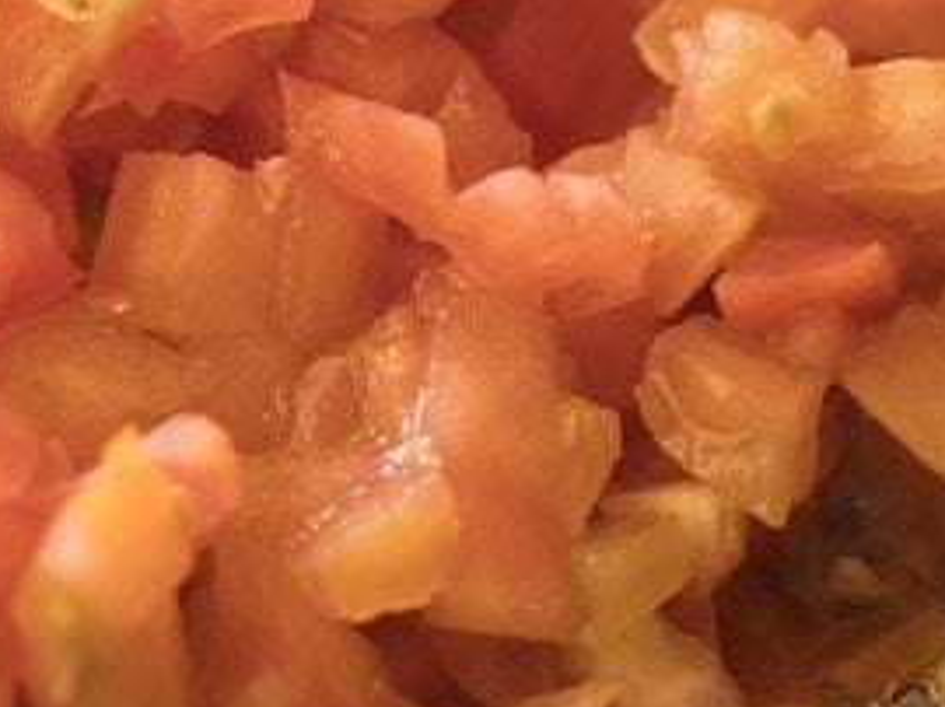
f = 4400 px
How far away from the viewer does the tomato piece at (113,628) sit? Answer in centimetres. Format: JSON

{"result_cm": 20.9}

